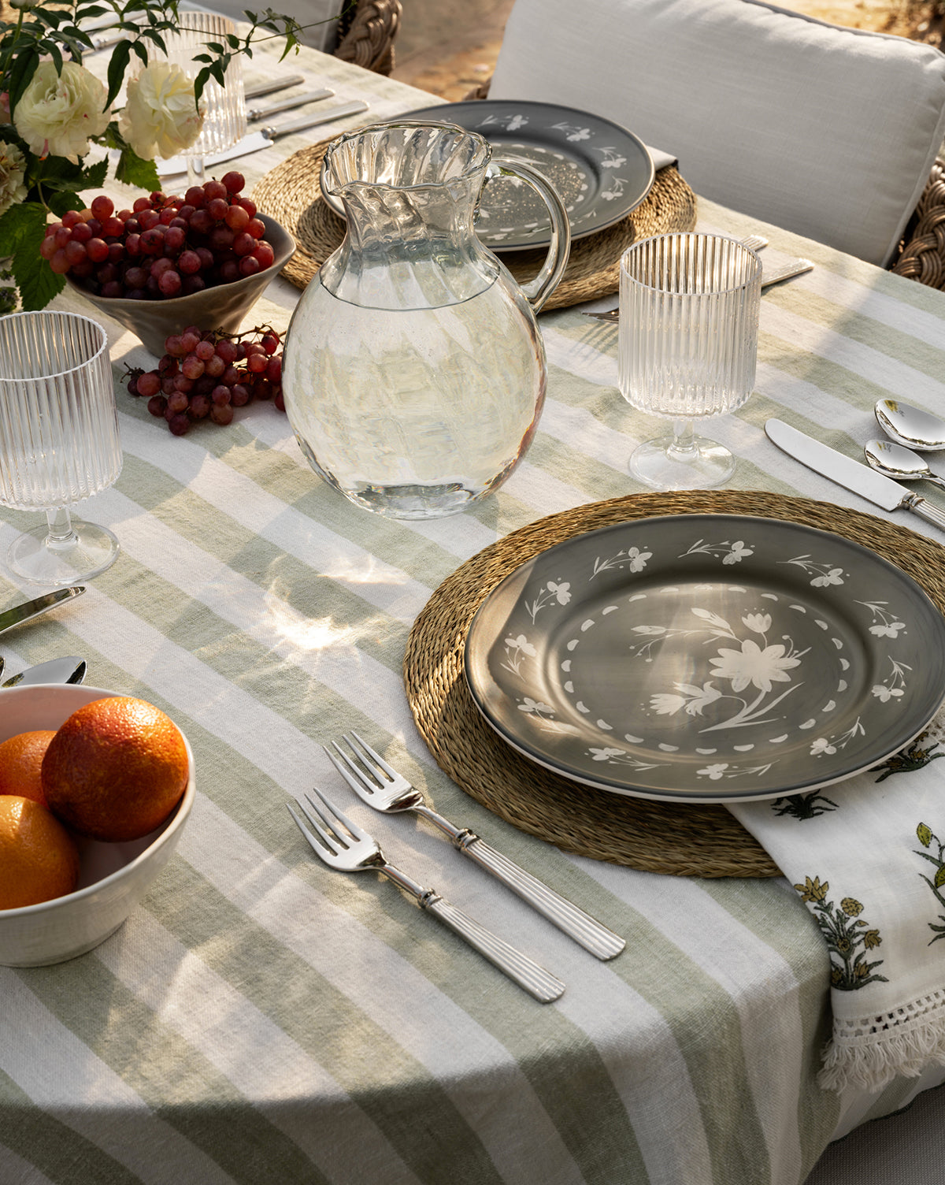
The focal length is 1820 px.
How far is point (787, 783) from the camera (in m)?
0.921
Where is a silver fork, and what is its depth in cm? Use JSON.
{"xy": [469, 845], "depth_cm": 92.5}
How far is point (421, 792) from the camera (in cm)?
96.4
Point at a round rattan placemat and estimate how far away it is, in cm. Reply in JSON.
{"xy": [583, 261], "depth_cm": 137.1}
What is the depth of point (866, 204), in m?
1.536
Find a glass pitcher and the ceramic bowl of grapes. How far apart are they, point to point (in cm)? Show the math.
Glass pitcher: at (418, 327), depth ≈ 101.1 cm
Ceramic bowl of grapes: at (172, 258), depth ≈ 121.8 cm
Difference across the image ≈ 18.7 cm
Depth difference = 121.8 − 101.1 = 20.7 cm
Total distance = √(difference across the image² + depth difference²) = √(18.7² + 20.7²) = 27.9 cm
